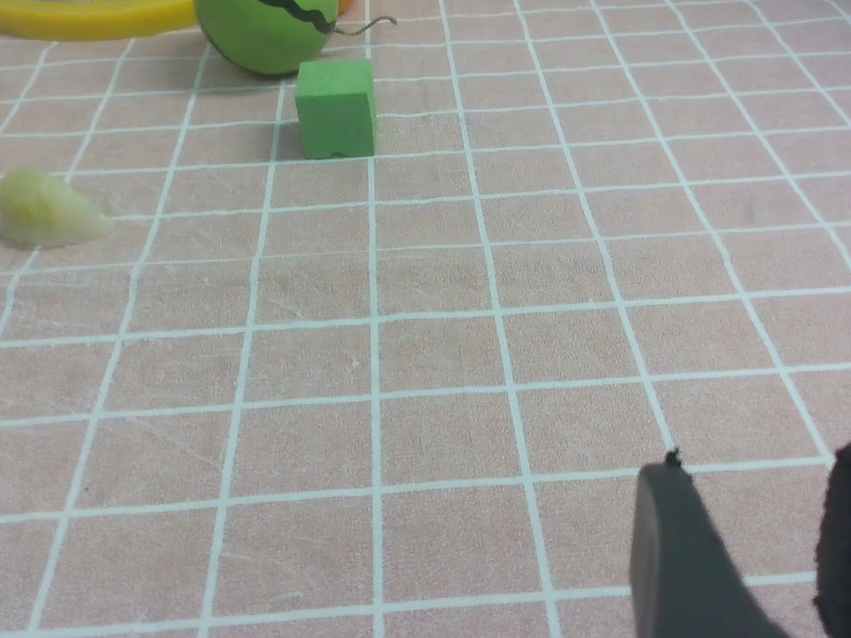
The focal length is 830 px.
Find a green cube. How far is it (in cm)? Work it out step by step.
Location: (334, 82)
Opposite edges: (333, 60), (338, 155)
Apparent size = √((338 − 333)² + (155 − 60)²) = 95 px
Real size ≈ 4.6 cm
Distance = focal length × real size / apparent size = 830 × 4.6 / 95 = 40.2 cm
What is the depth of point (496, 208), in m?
0.37
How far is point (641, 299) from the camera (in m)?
0.32
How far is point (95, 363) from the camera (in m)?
0.31
